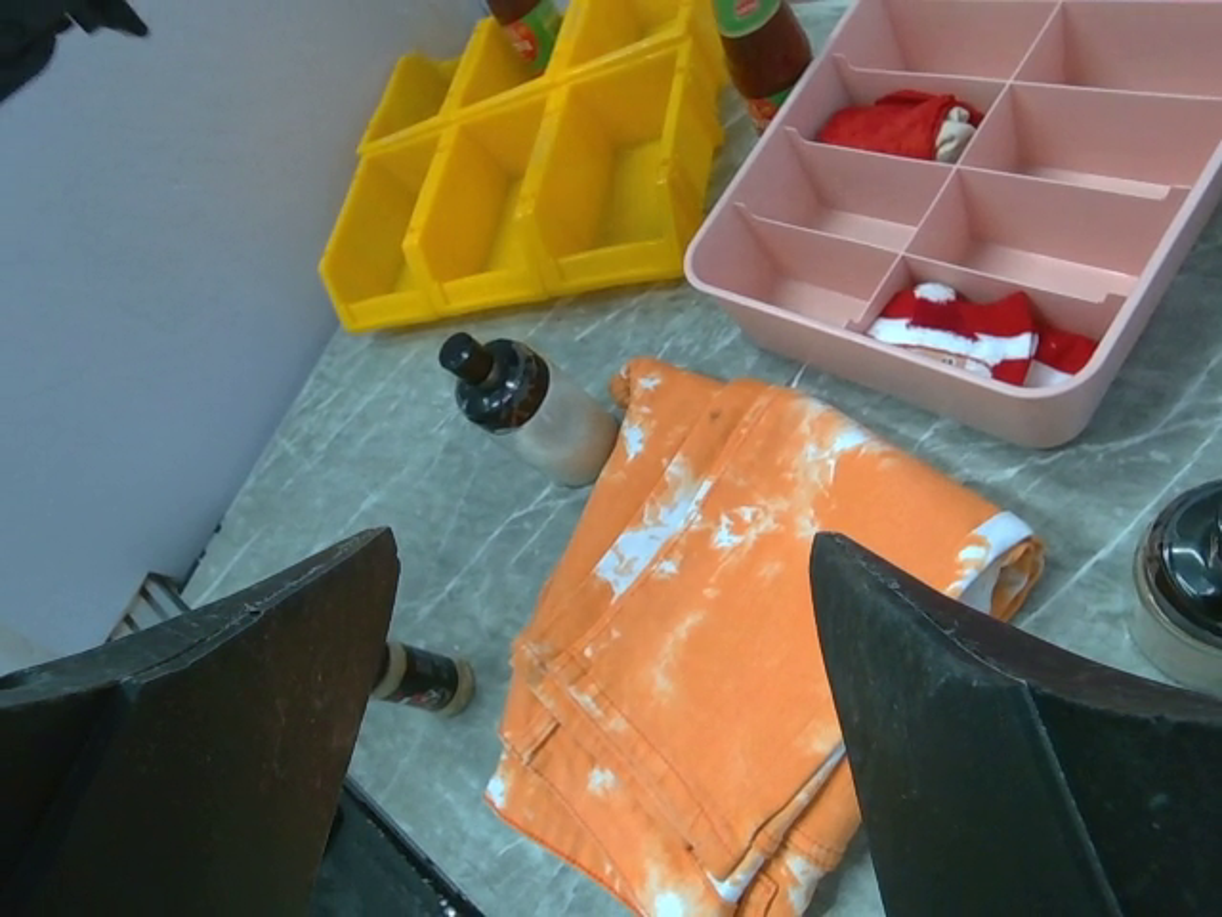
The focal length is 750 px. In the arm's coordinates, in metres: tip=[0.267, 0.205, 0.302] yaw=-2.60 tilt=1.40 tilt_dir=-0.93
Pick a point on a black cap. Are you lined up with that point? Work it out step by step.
Black cap: at (464, 354)
Where the gripper would land if it went straight down: (911, 735)
Error right in the picture ≈ -0.183 m
Error up in the picture ≈ 0.204 m
Picture right, in the arm's axes = (cos(yaw), sin(yaw)) = (cos(-2.60), sin(-2.60)) = (-0.857, -0.516)
Picture up, in the arm's axes = (-sin(yaw), cos(yaw)) = (0.516, -0.857)
Move = error right × picture right + error up × picture up = -0.183 × (-0.857, -0.516) + 0.204 × (0.516, -0.857) = (0.262, -0.080) m
Target = tip + move = (0.267, 0.205) + (0.262, -0.080) = (0.529, 0.125) m
Length of the move = √(0.262² + (-0.080)²) = 0.274 m
Lined up (within 0.02 m)? 0.274 ≥ 0.02, so no
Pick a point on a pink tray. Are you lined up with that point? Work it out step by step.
Pink tray: at (1079, 195)
Where the gripper would land if it went straight down: (911, 735)
Error right in the picture ≈ 0.137 m
Error up in the picture ≈ 0.238 m
Picture right, in the arm's axes = (cos(yaw), sin(yaw)) = (cos(-2.60), sin(-2.60)) = (-0.857, -0.516)
Picture up, in the arm's axes = (-sin(yaw), cos(yaw)) = (0.516, -0.857)
Move = error right × picture right + error up × picture up = 0.137 × (-0.857, -0.516) + 0.238 × (0.516, -0.857) = (0.005, -0.275) m
Target = tip + move = (0.267, 0.205) + (0.005, -0.275) = (0.272, -0.070) m
Length of the move = √(0.005² + (-0.275)²) = 0.275 m
Lined up (within 0.02 m)? 0.275 ≥ 0.02, so no
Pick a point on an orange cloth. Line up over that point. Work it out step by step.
Orange cloth: at (673, 759)
Where the gripper would land if it went straight down: (911, 735)
Error right in the picture ≈ -0.115 m
Error up in the picture ≈ -0.008 m
Picture right, in the arm's axes = (cos(yaw), sin(yaw)) = (cos(-2.60), sin(-2.60)) = (-0.857, -0.516)
Picture up, in the arm's axes = (-sin(yaw), cos(yaw)) = (0.516, -0.857)
Move = error right × picture right + error up × picture up = -0.115 × (-0.857, -0.516) + (-0.008) × (0.516, -0.857) = (0.094, 0.066) m
Target = tip + move = (0.267, 0.205) + (0.094, 0.066) = (0.361, 0.271) m
Length of the move = √(0.094² + 0.066²) = 0.115 m
Lined up to begin with (within 0.02 m)? 0.115 ≥ 0.02, so no
